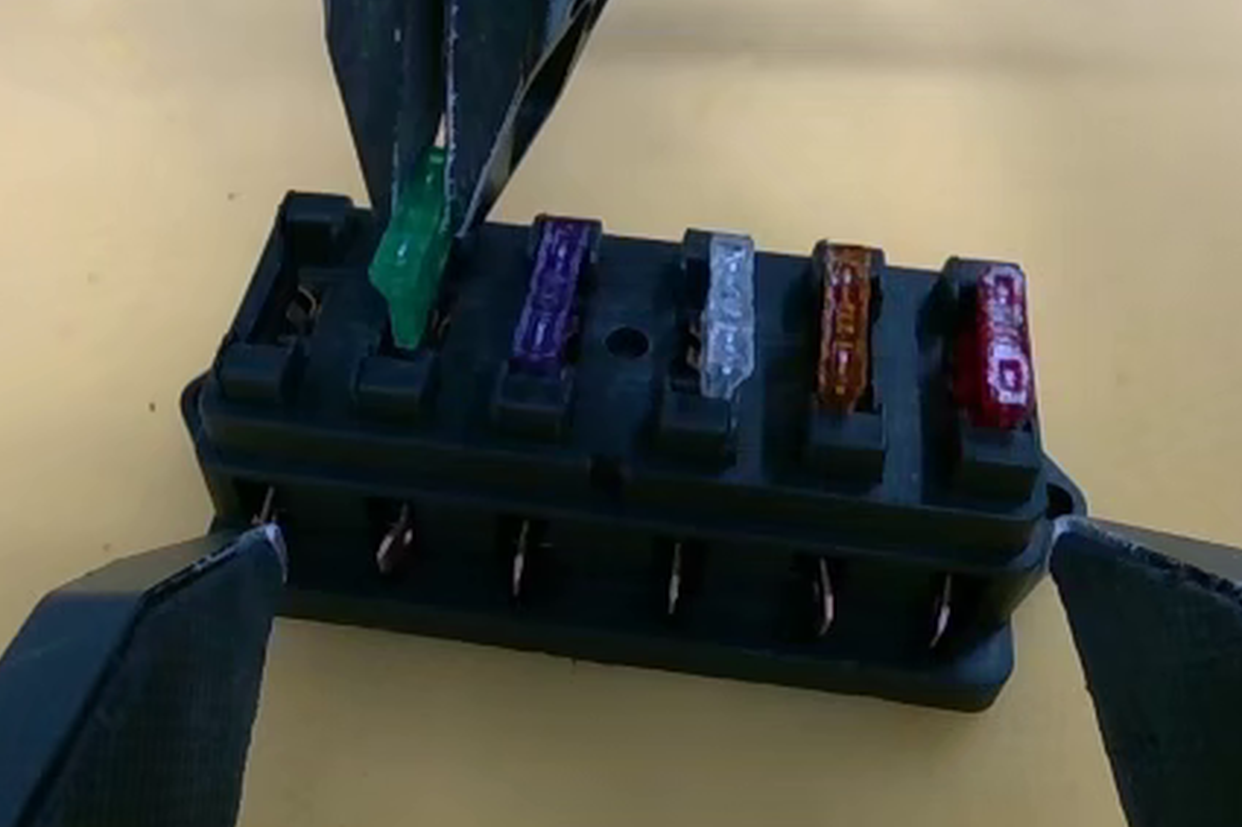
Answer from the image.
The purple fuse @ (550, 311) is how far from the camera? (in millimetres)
124 mm.
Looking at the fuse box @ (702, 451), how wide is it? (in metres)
0.050 m.
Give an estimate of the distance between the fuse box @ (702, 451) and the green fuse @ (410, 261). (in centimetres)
3.6 cm.
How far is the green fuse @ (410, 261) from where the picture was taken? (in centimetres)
12.2 cm.
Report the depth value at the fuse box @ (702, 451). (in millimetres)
120 mm.
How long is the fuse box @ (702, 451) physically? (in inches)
4.1 in.
